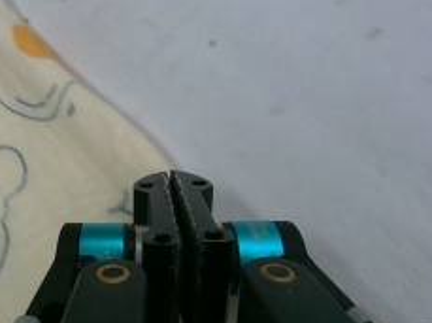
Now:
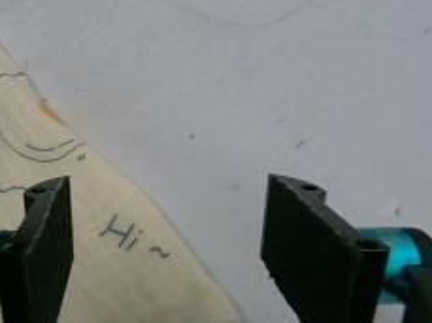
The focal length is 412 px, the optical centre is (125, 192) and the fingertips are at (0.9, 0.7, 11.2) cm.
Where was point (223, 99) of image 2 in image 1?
out of view
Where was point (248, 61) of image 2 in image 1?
out of view
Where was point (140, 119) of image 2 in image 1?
[144, 28]
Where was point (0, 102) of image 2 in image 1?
out of view
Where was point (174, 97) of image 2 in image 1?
out of view
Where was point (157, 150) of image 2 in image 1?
[167, 69]
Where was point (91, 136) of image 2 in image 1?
[82, 63]
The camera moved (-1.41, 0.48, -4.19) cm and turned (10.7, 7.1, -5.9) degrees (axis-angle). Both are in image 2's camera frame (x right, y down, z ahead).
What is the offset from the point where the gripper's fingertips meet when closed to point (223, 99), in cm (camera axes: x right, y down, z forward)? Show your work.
In image 1: out of view, so can't triangulate
Estimated depth ≈ 18.6 cm
Right of the camera = (x - centre x) * depth / focal length = (223 - 125) * 18.6 / 412 = 4.4 cm
Down from the camera = (y - centre y) * depth / focal length = (99 - 192) * 18.6 / 412 = -4.2 cm
Offset = (right, down, depth) - fingertips = (4.4, -4.2, 18.6) - (0.9, 0.7, 11.2) = (3.5, -4.9, 7.4) cm
Would the fingertips close on that exact spot? no
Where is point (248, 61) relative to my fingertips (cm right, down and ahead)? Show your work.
In image 1: out of view, so can't triangulate
Estimated depth ≈ 19.6 cm
Right of the camera = (x - centre x) * depth / focal length = (248 - 125) * 19.6 / 412 = 5.9 cm
Down from the camera = (y - centre y) * depth / focal length = (61 - 192) * 19.6 / 412 = -6.2 cm
Offset = (right, down, depth) - fingertips = (5.9, -6.2, 19.6) - (0.9, 0.7, 11.2) = (5.0, -6.9, 8.4) cm
Would the fingertips close on that exact spot? no
